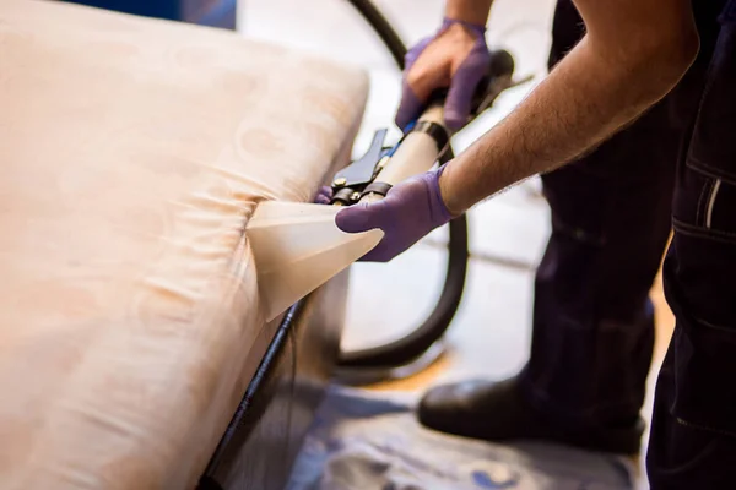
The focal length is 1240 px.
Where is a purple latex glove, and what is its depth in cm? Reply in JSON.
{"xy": [399, 216], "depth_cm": 125.7}
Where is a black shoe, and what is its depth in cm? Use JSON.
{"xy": [514, 419], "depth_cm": 168.9}
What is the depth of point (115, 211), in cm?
119.4
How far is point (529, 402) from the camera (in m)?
1.68
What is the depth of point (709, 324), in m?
1.19
